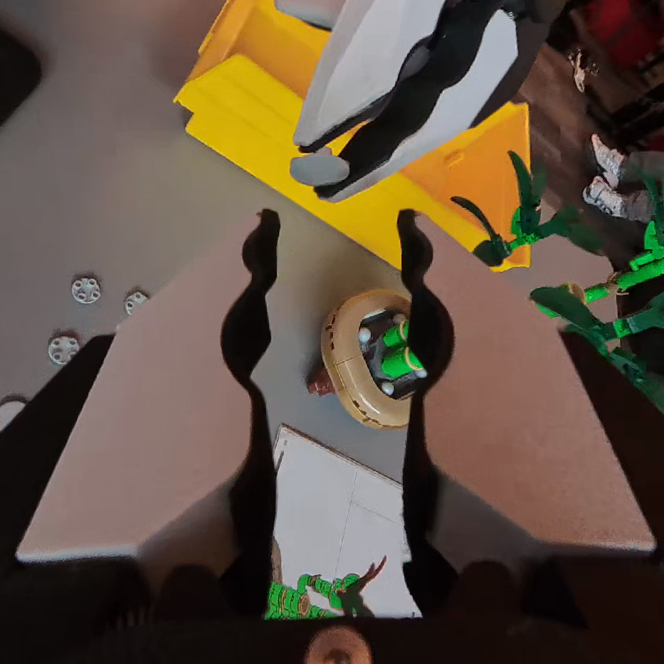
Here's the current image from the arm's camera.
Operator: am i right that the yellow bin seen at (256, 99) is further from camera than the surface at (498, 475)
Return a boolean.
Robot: true
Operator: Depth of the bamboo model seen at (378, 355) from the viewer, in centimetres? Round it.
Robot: 40cm
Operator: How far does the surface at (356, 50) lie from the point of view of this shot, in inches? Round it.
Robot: 5in
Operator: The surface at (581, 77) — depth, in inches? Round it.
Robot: 113in
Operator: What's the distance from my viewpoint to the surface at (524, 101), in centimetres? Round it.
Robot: 247cm
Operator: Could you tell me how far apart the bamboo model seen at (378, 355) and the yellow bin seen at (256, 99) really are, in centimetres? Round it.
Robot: 19cm
